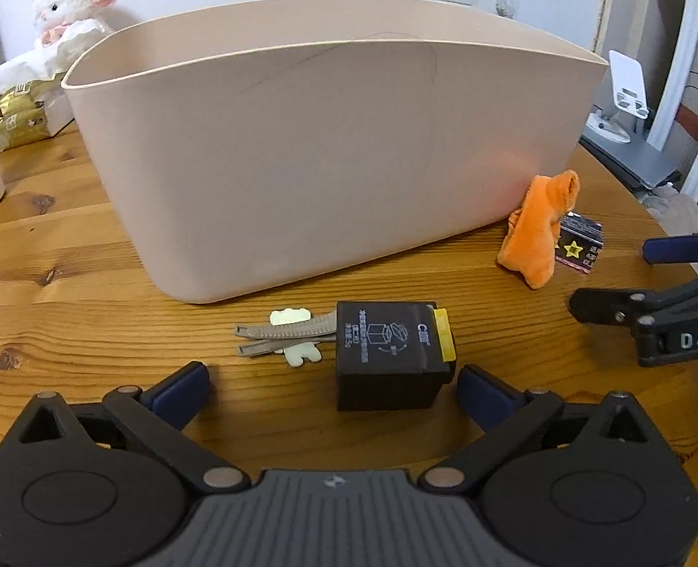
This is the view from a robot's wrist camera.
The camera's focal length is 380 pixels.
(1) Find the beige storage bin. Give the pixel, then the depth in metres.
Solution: (334,159), 0.130 m
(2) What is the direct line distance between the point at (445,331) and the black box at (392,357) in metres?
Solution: 0.023
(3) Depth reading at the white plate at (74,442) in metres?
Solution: not in this picture
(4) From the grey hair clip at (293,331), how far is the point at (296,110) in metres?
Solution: 0.090
